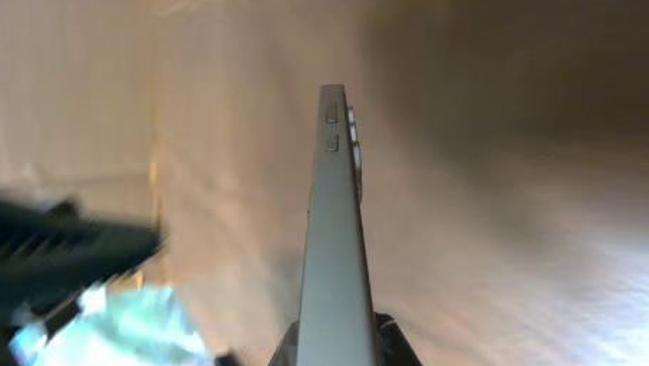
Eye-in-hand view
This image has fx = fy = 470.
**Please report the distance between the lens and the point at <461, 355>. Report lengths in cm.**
21.0

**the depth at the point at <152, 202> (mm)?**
802

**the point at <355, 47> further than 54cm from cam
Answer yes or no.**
No.

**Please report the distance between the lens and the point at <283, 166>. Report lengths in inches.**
13.9

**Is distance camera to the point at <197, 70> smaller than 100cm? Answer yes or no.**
Yes.

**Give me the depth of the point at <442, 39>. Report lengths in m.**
0.201

